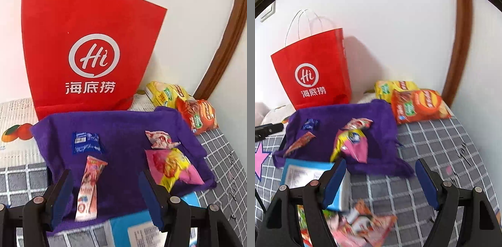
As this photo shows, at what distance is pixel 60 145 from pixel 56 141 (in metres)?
0.011

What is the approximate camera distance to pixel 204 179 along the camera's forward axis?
25.5 centimetres

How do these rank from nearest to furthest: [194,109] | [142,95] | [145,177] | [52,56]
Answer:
[145,177], [52,56], [194,109], [142,95]

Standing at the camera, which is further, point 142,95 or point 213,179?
point 142,95

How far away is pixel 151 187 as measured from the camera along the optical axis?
0.086m

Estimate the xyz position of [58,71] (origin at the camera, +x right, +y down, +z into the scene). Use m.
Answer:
(-0.102, -0.088, 0.202)

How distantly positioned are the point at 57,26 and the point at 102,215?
0.894ft

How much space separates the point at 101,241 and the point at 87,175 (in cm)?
11.3

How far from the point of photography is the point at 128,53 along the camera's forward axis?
22.5 centimetres

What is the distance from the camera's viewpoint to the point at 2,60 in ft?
0.690

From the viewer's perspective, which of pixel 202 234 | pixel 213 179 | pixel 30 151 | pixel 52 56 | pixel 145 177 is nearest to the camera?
pixel 202 234

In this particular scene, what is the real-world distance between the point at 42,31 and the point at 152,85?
0.347 m

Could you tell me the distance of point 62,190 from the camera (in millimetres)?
79

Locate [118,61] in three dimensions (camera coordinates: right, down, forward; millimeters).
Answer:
(-7, -109, 230)

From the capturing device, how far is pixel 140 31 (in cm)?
19.9

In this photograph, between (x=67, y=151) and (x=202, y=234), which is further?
(x=67, y=151)

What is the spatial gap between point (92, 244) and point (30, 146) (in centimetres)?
21.2

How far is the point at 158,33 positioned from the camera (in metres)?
0.212

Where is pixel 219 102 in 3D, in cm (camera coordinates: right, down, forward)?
(47.2, -11.3, 56.9)

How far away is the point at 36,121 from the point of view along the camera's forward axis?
276 millimetres

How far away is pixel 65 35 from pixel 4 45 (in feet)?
0.603

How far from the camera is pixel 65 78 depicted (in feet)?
0.719

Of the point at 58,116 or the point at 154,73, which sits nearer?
the point at 58,116
